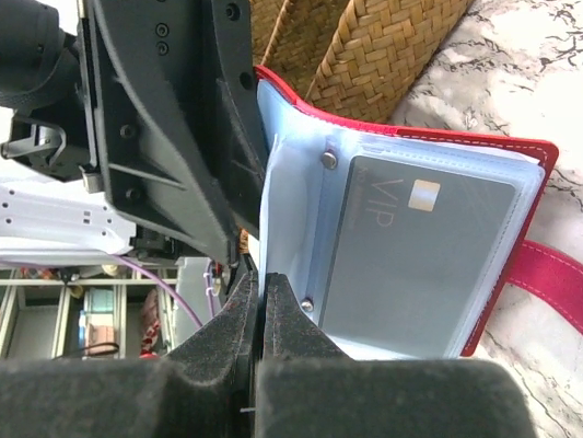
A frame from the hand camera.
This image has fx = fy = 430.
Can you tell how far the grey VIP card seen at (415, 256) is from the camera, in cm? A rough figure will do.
15 cm

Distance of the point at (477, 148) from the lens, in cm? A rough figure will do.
14 cm

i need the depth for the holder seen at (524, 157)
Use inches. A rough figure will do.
5 in

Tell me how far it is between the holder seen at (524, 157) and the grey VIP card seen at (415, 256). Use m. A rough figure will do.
0.05 m

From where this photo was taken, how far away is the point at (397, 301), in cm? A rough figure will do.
16 cm

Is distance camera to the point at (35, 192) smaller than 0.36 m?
nope

